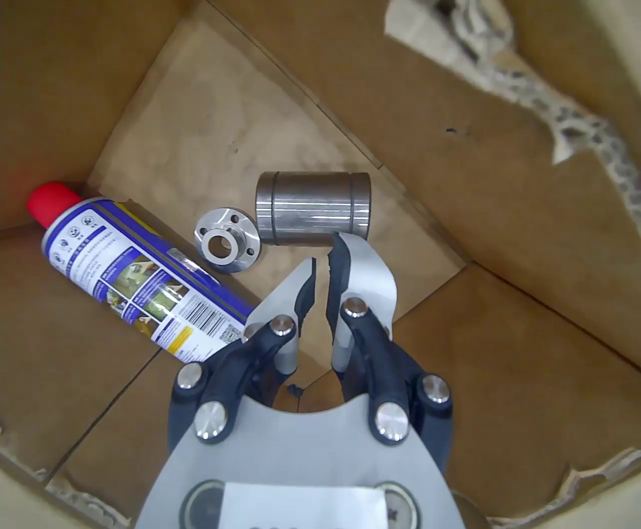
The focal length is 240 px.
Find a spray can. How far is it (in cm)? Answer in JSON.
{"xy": [92, 241], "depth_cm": 15.0}
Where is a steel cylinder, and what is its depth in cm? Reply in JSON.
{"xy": [299, 208], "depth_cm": 13.8}
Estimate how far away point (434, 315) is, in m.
0.189
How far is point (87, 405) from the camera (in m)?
0.127
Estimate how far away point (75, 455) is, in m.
0.107
